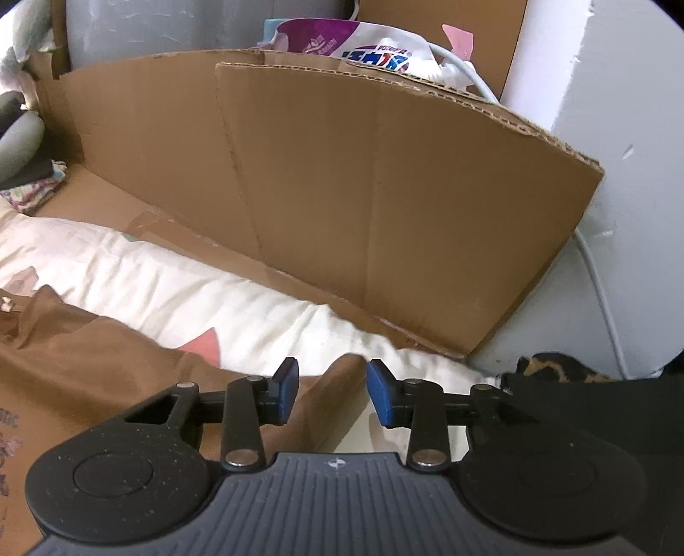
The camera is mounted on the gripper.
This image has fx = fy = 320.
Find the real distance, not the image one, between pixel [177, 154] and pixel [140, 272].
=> About 13.6 centimeters.
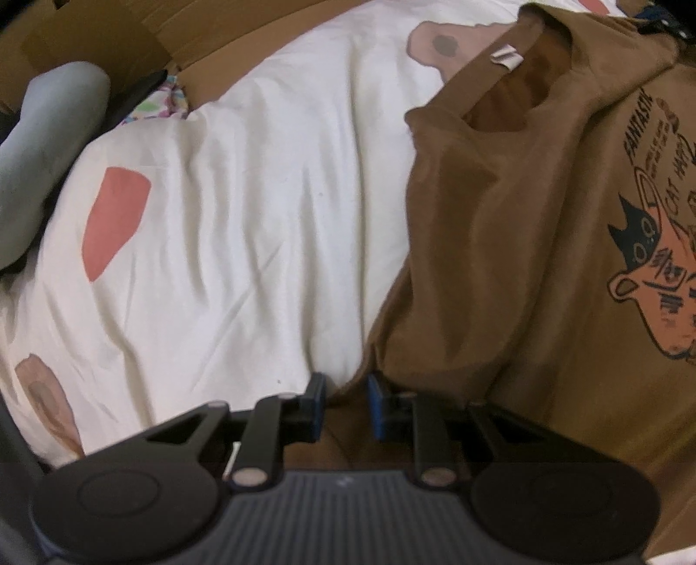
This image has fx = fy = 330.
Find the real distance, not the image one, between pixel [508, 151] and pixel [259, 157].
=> About 15.2 centimeters.
